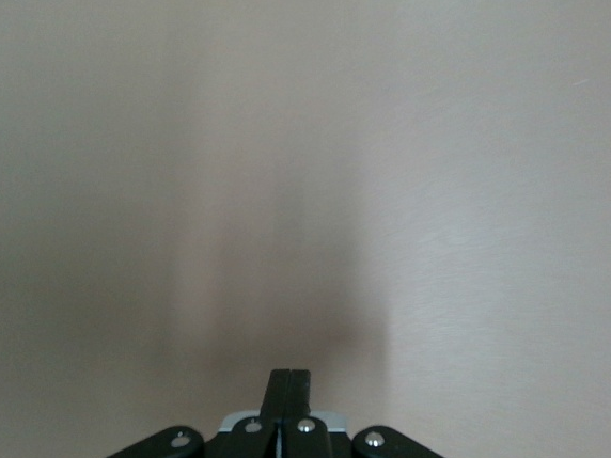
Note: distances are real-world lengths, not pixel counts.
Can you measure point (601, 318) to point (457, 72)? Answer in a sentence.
That's roughly 12.9 cm.

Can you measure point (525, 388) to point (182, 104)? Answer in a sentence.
That's roughly 21.1 cm.

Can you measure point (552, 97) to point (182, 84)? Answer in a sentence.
That's roughly 17.8 cm.

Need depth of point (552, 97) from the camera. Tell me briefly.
18.7 cm.

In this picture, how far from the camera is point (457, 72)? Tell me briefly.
Roughly 19.4 cm.

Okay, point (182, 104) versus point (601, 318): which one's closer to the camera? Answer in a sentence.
It looks like point (601, 318) is nearer.

